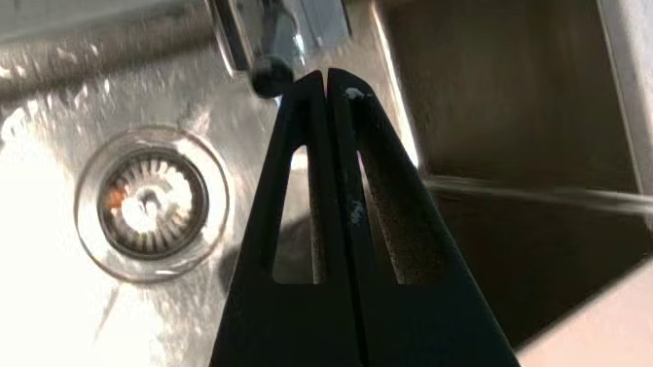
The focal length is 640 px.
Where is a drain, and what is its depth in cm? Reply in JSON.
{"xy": [151, 202], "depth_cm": 48.4}
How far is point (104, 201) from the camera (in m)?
0.470
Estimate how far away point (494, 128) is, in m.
0.475
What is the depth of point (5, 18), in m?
0.242
